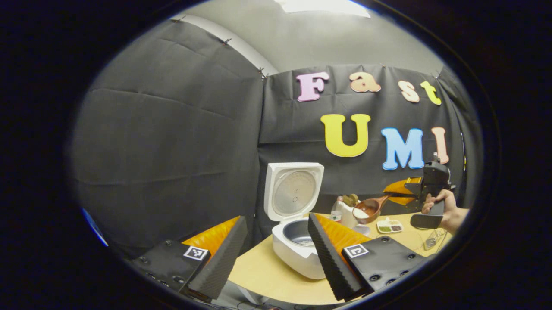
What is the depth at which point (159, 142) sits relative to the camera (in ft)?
1.450

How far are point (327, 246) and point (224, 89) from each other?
1.024 meters

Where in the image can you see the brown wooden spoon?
(367, 209)

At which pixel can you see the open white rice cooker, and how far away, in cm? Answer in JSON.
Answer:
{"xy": [297, 234], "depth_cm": 53.4}

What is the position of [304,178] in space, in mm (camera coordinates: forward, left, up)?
(537, -114, -96)

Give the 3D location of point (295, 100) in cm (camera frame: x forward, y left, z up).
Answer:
(108.1, -16.3, 55.4)

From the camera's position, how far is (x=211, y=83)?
0.689 metres

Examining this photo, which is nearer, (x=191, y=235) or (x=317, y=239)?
(x=317, y=239)

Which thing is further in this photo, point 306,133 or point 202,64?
point 306,133

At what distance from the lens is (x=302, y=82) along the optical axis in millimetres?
1067

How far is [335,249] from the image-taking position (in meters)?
0.070

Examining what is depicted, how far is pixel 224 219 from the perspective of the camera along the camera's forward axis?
800mm

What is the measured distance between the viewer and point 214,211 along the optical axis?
732 millimetres

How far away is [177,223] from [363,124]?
1326mm

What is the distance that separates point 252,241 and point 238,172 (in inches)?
30.78

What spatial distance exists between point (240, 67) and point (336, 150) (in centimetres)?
110.6

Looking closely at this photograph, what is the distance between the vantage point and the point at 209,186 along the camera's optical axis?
0.726 m

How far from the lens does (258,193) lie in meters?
1.141

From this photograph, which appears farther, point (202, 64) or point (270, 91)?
point (270, 91)
